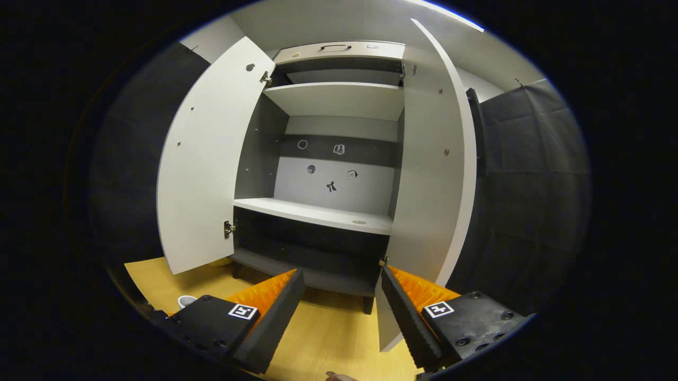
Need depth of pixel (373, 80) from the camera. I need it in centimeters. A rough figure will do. 54 cm
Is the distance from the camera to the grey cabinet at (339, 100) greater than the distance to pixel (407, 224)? yep
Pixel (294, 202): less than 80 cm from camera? yep
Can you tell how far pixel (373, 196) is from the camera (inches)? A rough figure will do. 25 in
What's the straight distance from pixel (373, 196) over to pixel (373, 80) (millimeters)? 558 mm
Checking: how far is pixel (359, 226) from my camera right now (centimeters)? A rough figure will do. 41 cm
